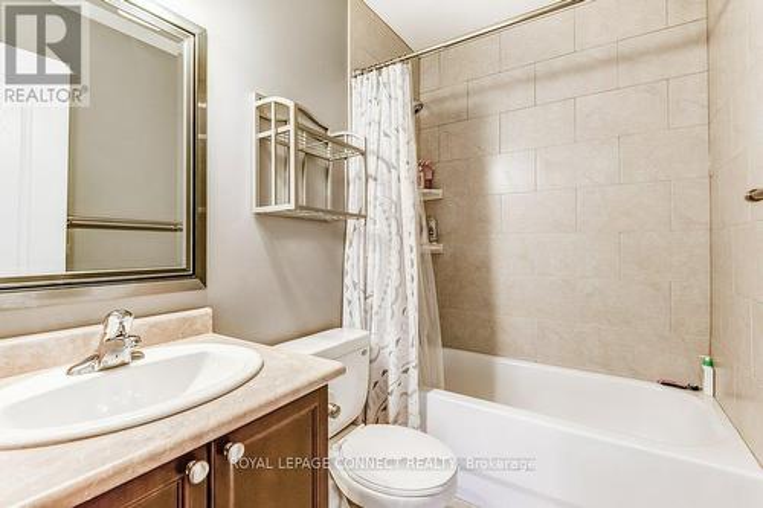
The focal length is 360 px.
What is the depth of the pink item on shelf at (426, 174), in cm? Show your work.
Opposite edges: (425, 160), (427, 189)
Physical size ~ 19.5 cm
Size in pixels = sqrt((427 - 425)**2 + (189 - 160)**2) = 29 px
Depth = focal length * physical size / size in pixels = 360 * 19.5 / 29 = 242.1 cm
